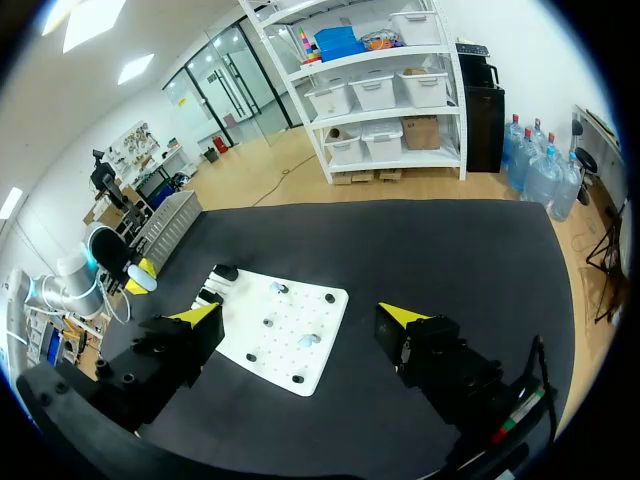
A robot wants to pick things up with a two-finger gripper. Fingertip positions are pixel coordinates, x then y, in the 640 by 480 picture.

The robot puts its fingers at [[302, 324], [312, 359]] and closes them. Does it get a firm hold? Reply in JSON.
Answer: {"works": true}

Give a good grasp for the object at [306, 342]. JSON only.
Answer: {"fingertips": [[306, 329], [310, 351]]}

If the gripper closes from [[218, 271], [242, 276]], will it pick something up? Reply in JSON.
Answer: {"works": true}

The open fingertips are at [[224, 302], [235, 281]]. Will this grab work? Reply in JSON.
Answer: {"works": false, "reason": "finger_hits_object"}

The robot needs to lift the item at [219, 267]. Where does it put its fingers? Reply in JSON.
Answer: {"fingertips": [[216, 285], [234, 262]]}

